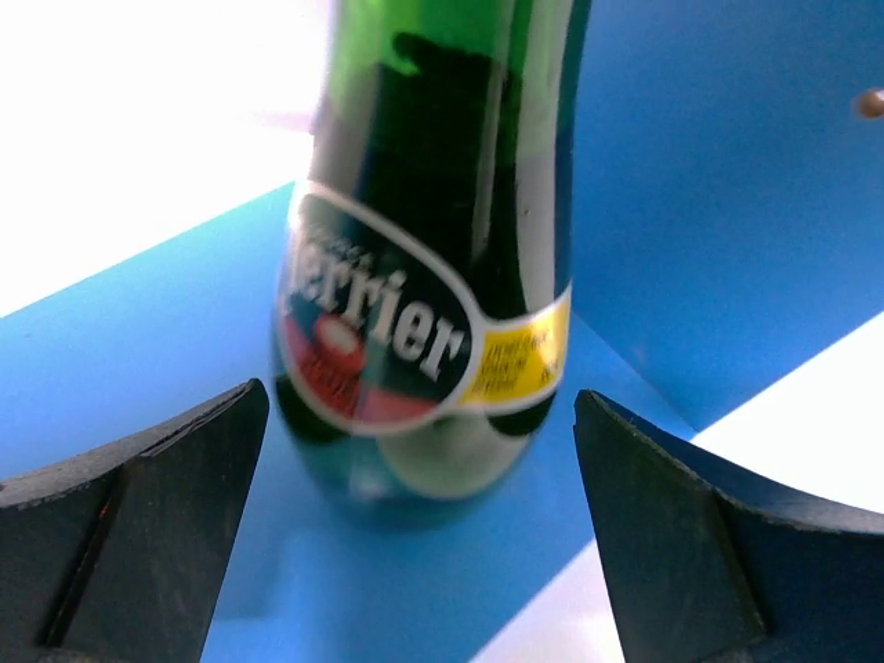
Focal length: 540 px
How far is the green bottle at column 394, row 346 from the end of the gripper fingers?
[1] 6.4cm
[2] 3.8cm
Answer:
1
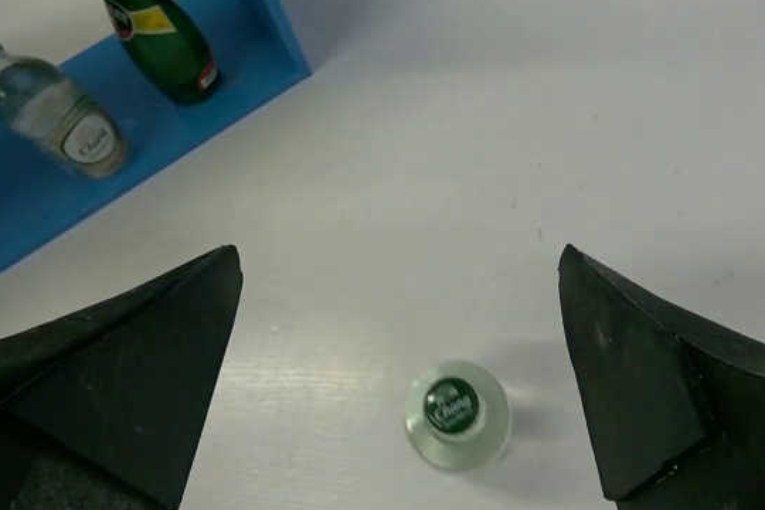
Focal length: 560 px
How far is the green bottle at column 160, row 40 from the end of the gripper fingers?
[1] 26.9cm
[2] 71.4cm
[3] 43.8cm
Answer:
3
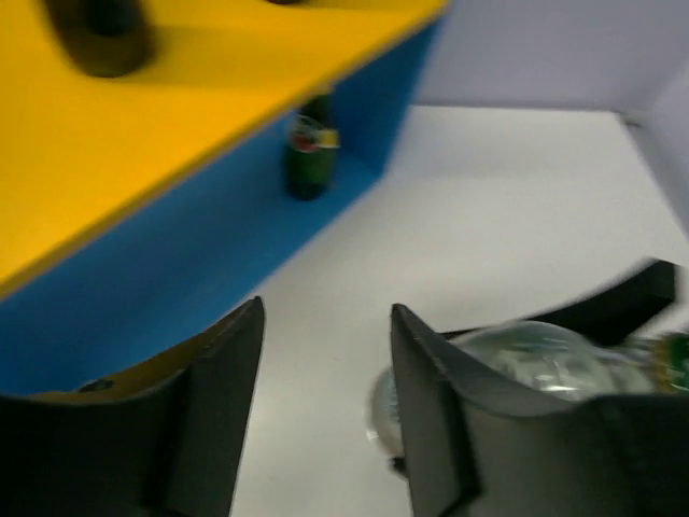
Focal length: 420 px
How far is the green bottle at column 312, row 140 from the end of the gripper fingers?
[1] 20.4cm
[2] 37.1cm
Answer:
2
